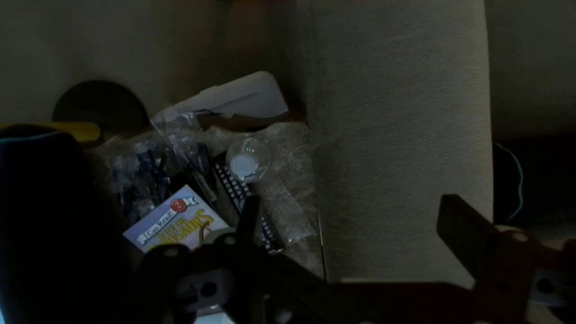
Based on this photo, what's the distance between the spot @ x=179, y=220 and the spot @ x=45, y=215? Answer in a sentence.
They're about 18.9cm apart.
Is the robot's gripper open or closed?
The gripper is open, with its two jaws spread apart.
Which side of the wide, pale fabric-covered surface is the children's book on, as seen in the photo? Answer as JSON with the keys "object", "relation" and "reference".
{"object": "children's book", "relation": "left of", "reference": "pale fabric-covered surface"}
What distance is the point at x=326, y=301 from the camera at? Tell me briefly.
Looks like 7.8cm.
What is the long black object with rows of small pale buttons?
A remote control
